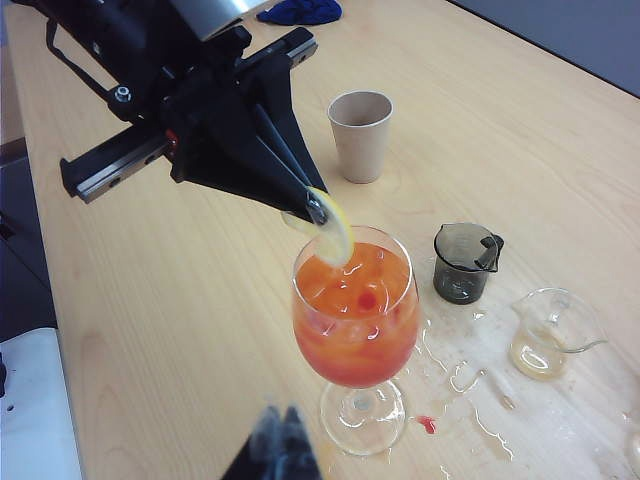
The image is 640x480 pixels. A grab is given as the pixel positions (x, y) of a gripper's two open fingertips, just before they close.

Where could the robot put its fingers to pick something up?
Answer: [[284, 345], [431, 321]]

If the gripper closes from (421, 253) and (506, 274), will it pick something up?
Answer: Yes

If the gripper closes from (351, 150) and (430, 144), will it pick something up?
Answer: No

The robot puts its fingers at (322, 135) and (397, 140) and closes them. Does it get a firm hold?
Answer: Yes

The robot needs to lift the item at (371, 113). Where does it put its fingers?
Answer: [[323, 131], [398, 127]]

